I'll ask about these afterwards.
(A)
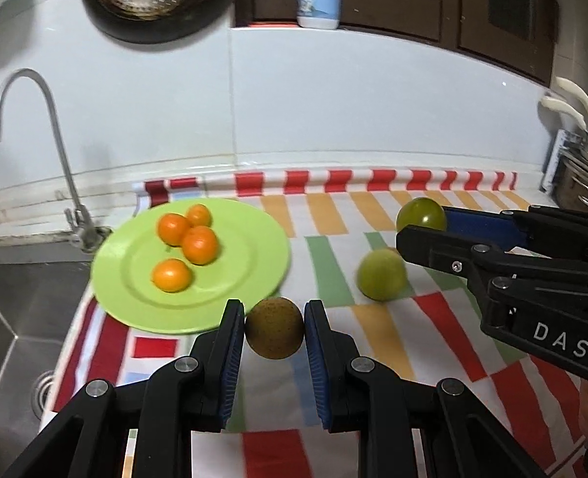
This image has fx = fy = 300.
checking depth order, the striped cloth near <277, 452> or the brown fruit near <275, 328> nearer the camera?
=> the brown fruit
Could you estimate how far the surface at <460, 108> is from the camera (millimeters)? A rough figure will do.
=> ~433mm
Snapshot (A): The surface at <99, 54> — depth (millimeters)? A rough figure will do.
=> ~289mm
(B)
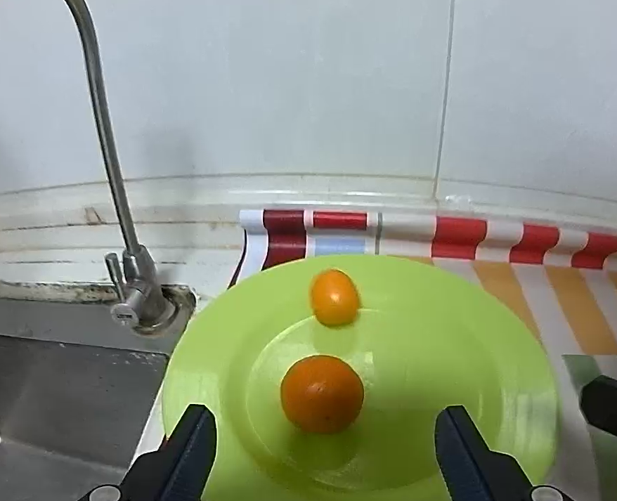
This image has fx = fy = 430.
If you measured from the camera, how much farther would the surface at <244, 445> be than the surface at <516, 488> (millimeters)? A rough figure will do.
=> ~125mm
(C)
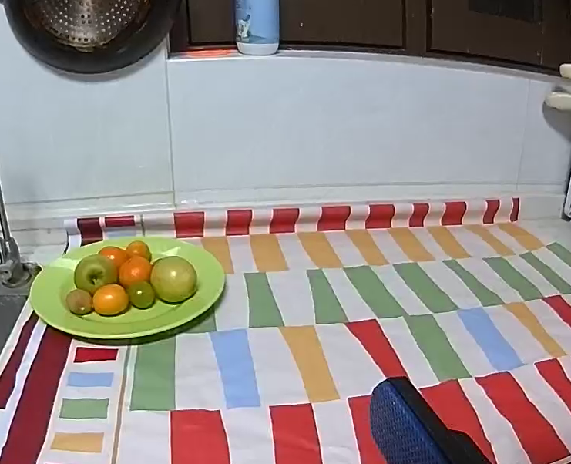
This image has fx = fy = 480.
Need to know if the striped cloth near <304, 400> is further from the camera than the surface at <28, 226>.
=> no
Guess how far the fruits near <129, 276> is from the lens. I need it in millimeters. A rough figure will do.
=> ~492mm
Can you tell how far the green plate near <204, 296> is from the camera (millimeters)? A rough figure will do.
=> ~492mm
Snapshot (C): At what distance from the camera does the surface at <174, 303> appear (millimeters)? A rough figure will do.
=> ~491mm
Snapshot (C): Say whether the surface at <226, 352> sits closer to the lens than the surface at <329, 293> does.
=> yes
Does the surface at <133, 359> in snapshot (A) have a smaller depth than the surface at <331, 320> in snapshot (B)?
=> yes
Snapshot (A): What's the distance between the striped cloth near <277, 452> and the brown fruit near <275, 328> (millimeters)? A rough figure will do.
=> ~121mm
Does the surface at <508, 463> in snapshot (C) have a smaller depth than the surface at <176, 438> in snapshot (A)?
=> no
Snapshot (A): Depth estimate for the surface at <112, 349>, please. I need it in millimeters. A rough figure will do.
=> ~216mm
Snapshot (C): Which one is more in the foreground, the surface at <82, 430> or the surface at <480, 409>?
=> the surface at <82, 430>
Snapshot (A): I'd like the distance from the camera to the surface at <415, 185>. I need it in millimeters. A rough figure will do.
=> ~480mm
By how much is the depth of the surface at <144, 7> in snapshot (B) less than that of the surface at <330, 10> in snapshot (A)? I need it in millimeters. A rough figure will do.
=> 46mm
